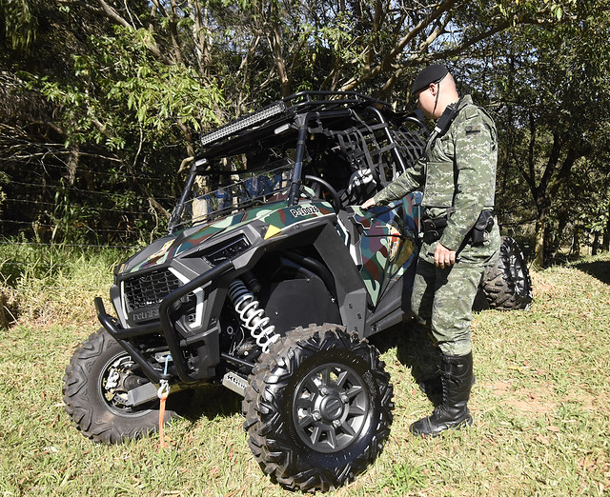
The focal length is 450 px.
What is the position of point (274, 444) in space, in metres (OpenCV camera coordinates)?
(-0.15, 0.97, 2.26)

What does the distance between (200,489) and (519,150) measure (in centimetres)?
1363

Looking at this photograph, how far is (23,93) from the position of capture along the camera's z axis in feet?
21.3

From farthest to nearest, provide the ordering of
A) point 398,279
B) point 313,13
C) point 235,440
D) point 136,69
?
point 313,13, point 136,69, point 398,279, point 235,440

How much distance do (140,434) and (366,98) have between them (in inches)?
123

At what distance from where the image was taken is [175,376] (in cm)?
265

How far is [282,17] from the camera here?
7.09 m

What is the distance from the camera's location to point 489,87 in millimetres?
9695

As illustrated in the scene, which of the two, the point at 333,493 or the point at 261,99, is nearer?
the point at 333,493

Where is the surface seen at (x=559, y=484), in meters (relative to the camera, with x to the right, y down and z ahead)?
(1.36, 1.26, 2.44)

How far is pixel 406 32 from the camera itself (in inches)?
299

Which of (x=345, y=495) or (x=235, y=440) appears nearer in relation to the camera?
(x=345, y=495)

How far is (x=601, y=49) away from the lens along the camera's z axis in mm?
6945

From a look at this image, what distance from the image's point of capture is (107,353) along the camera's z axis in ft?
10.1

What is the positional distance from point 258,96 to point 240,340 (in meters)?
6.06

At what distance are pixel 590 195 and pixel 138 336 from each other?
13263mm

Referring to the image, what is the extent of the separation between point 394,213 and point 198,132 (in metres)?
3.80

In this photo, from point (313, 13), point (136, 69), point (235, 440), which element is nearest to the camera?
point (235, 440)

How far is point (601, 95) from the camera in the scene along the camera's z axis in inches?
362

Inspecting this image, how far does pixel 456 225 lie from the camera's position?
2688mm

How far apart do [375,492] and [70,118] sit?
5199 mm

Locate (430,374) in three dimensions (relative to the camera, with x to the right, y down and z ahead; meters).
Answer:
(1.05, 1.05, 3.79)
